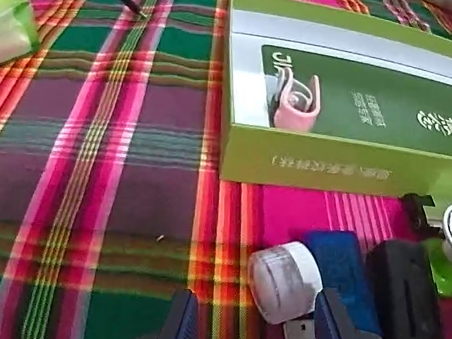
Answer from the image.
If the pink clip gets towed away from the middle of the image, which side goes first, left or right?
right
If the rule is 'grab the white jar unless it is farther from the camera than the pink clip', should the white jar be grabbed?
yes
If you stood behind the camera looking the way it points, which hand would be on the side of the pink clip: left or right?
right
